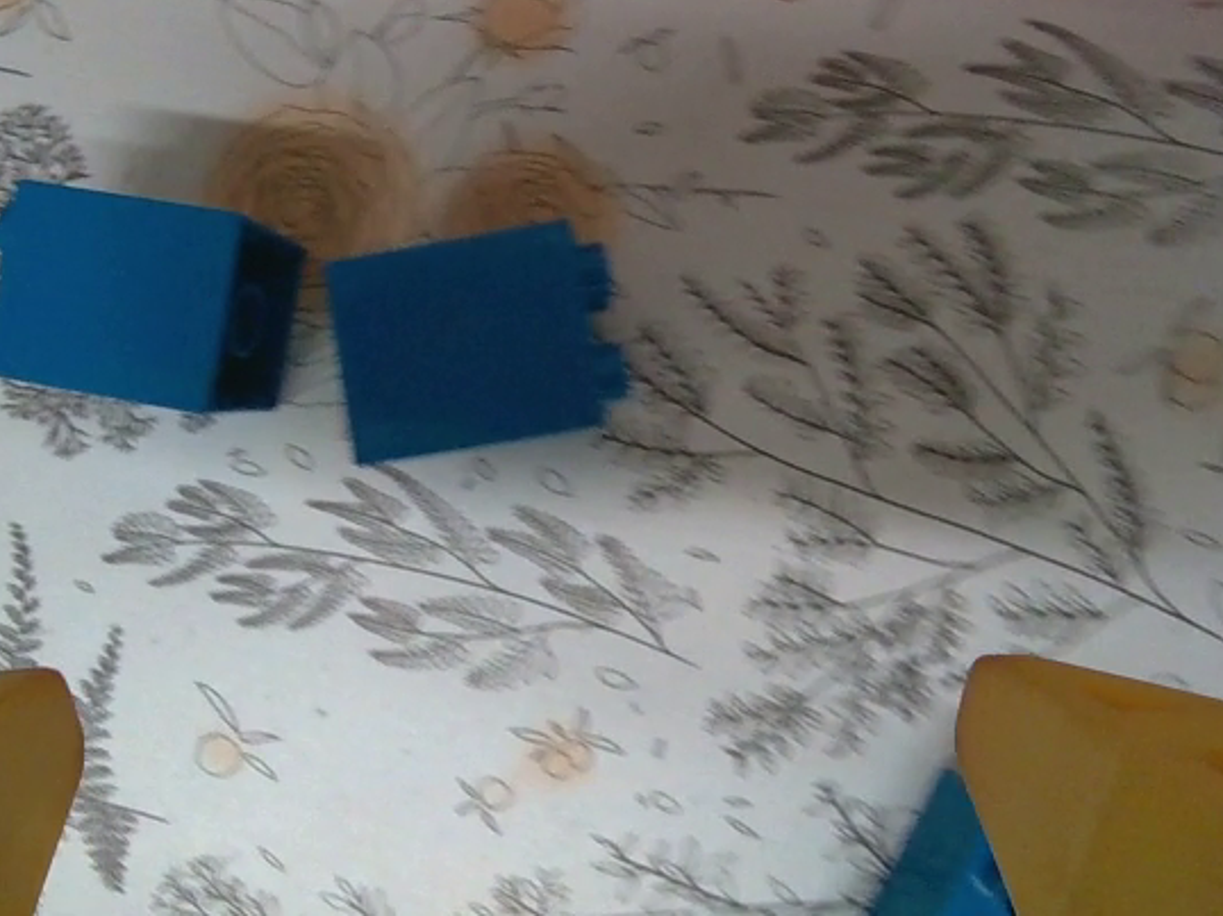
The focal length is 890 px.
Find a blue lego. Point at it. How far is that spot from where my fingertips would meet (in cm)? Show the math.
Where the fingertips would meet: pixel (520, 707), depth ≈ 9.3 cm
Blue lego: pixel (464, 337), depth ≈ 13.3 cm
Ahead = object depth - fingertip depth = 13.3 - 9.3 = 4.0 cm
Right of the fingertips ≈ -0.8 cm
Down from the fingertips ≈ -4.0 cm
Distance = √(ahead² + right² + down²) = √(4.0² + (-0.8)² + (-4.0)²) = 5.7 cm
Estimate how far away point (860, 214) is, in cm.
15.9
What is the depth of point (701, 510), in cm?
16.0
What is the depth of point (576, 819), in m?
0.160
